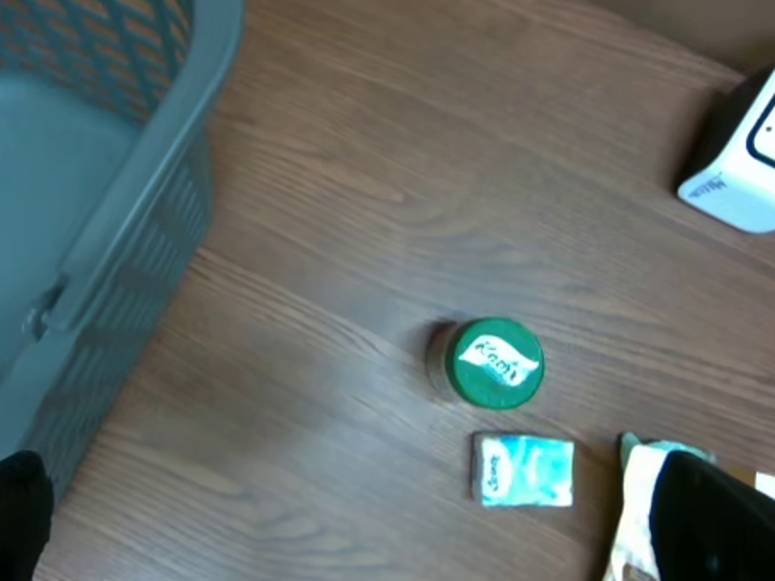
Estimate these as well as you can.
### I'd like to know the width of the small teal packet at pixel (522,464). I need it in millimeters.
55

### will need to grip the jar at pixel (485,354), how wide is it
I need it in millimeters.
62

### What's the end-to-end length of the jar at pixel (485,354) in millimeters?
90

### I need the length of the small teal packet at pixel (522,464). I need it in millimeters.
78

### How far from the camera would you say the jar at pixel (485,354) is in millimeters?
388

